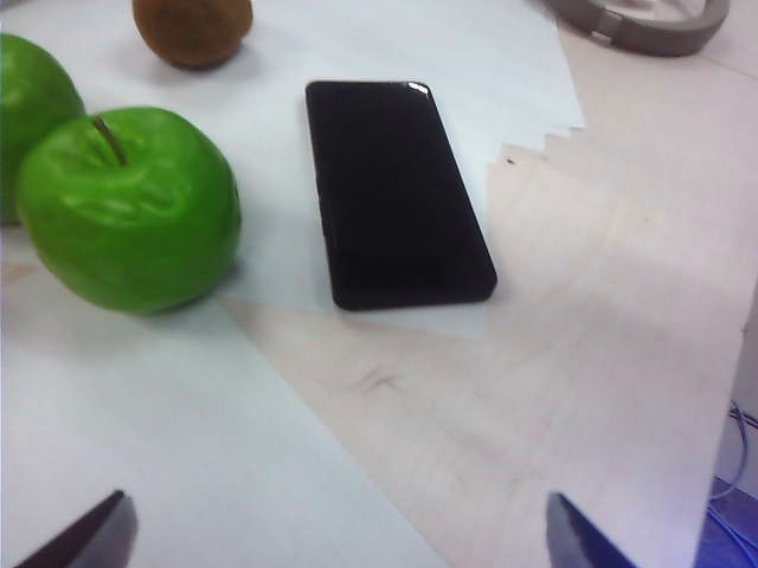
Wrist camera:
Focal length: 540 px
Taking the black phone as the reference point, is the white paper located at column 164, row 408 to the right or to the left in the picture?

left

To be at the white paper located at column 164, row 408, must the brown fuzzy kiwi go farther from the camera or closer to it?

closer

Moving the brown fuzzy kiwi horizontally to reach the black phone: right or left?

right

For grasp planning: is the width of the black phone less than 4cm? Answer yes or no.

no

